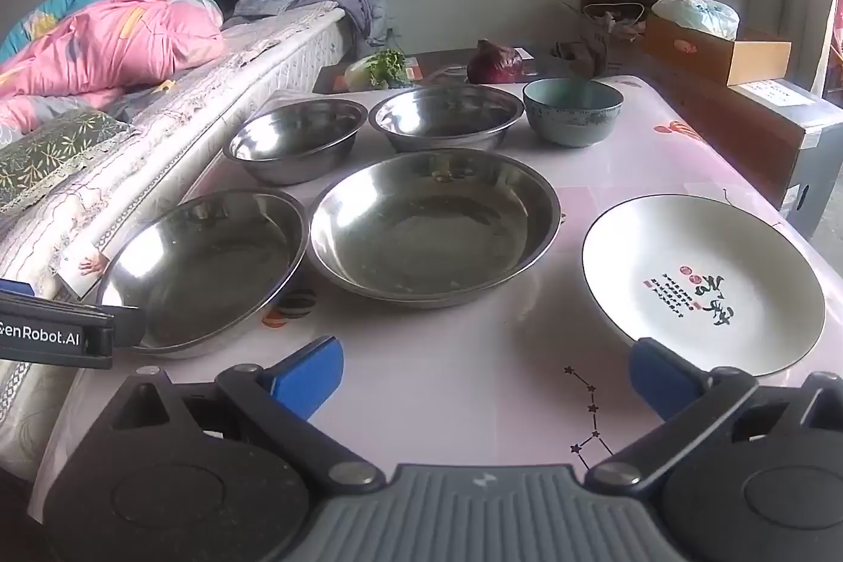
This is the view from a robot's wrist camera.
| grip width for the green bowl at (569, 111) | 0.101 m |
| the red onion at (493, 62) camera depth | 0.748 m |
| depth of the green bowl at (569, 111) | 0.445 m |
